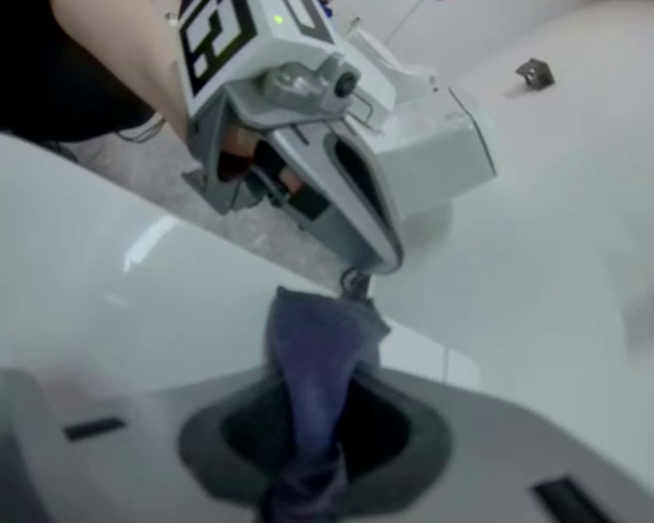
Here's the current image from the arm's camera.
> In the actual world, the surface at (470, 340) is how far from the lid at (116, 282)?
Looks like 61.0cm.
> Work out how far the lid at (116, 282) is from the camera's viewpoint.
6.5cm, roughly.
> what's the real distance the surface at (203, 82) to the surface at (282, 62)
I get 4.0cm.
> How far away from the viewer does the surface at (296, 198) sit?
Its depth is about 11.1cm.
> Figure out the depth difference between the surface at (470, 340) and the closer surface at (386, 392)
37.8cm farther.
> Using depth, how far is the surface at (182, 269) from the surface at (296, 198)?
That's roughly 6.7cm.
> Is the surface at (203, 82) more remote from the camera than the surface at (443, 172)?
No
